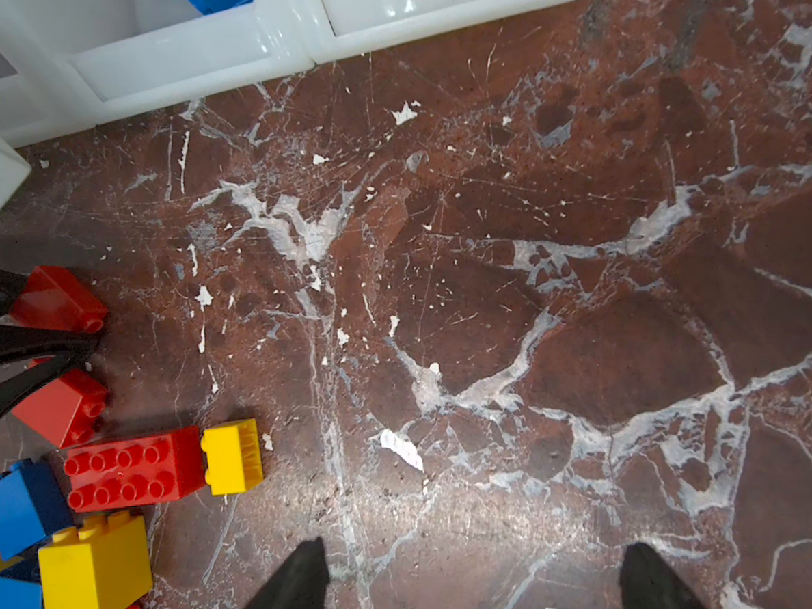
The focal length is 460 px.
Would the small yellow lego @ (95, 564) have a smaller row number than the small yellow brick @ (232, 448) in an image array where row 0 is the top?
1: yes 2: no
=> 2
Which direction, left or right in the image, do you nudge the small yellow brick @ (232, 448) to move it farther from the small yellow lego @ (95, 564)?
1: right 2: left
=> 1
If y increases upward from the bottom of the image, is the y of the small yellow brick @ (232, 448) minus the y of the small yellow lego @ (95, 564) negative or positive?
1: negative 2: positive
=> 2
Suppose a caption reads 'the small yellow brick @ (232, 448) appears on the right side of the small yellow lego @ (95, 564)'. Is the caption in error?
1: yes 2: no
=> 2
